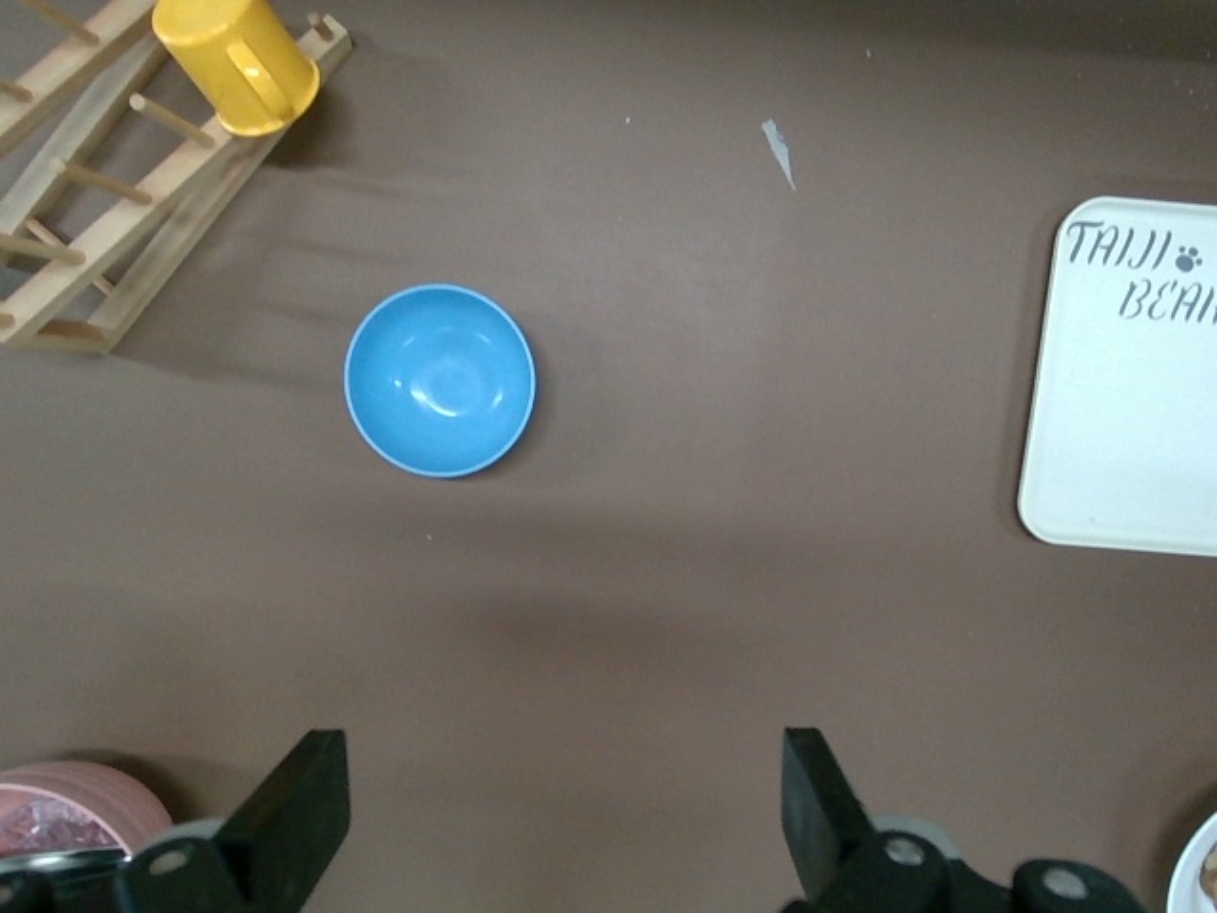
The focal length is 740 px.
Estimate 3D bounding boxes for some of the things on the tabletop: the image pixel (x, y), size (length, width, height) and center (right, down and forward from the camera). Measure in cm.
blue bowl: [440, 381]; [13.5, 13.3, 4.2]; [-12.1, -5.5, 55.1] cm

